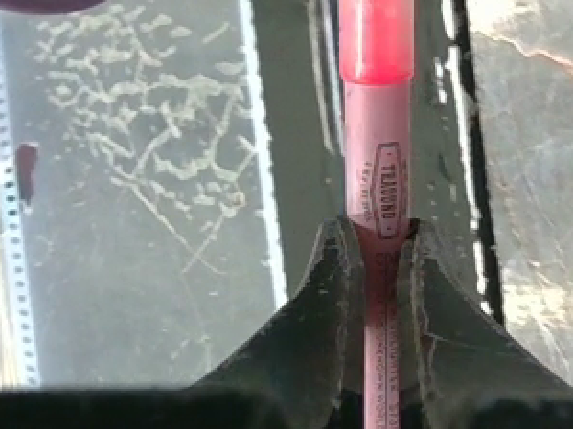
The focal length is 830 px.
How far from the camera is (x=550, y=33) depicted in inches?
9.37

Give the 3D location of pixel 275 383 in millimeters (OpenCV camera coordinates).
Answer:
(-1, 16, 80)

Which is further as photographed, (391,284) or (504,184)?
(504,184)

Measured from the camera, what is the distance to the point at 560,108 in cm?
23.9

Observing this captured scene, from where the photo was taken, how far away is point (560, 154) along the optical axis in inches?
9.52

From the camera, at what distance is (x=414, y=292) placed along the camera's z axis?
0.107 m

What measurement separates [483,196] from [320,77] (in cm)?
9.0

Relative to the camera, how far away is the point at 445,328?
3.70 inches

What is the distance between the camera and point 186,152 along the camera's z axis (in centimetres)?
42.7

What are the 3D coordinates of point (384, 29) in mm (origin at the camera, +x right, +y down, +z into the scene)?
(16, -30, 130)

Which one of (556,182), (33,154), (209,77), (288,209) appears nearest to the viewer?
(556,182)

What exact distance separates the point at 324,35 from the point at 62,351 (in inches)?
14.65

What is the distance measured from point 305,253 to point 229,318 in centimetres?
8.0

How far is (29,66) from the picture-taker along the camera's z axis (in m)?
0.601

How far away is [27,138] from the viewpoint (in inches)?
24.51

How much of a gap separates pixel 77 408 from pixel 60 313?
588mm

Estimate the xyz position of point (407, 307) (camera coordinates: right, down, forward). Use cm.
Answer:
(1.5, 1.2, 10.4)

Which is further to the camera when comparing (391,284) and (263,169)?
(263,169)

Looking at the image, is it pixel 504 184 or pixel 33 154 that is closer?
pixel 504 184

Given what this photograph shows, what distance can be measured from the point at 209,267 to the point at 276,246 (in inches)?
2.46

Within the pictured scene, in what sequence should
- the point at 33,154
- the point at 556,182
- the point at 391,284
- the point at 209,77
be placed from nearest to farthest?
the point at 391,284, the point at 556,182, the point at 209,77, the point at 33,154

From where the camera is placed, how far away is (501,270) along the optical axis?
268 mm

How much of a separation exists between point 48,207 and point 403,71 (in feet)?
1.641
